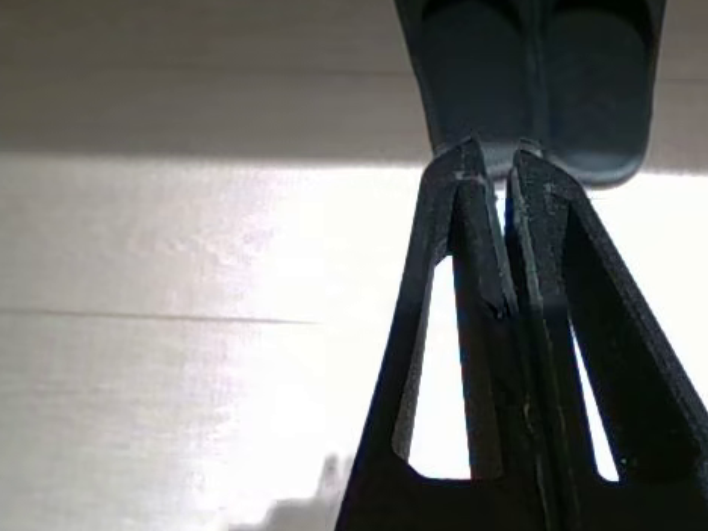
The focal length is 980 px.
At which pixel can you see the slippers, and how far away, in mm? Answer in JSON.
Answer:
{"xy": [536, 6], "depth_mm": 725}

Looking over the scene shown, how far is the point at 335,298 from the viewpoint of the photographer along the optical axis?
0.701 m

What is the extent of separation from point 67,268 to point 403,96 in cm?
27.7

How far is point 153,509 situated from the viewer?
678 millimetres

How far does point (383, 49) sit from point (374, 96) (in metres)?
0.040

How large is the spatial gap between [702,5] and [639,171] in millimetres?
149

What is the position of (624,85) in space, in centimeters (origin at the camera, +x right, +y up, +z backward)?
(20.0, 13.4, -70.5)

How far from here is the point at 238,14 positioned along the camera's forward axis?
761mm

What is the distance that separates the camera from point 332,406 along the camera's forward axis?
0.686 metres

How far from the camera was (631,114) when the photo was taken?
2.291 ft

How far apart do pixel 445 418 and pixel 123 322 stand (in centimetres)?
24.3

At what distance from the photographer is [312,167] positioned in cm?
72.7

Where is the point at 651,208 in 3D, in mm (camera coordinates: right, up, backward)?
(217, 42, -696)

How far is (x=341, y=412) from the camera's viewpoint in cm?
68.6

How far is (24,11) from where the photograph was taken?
30.60 inches
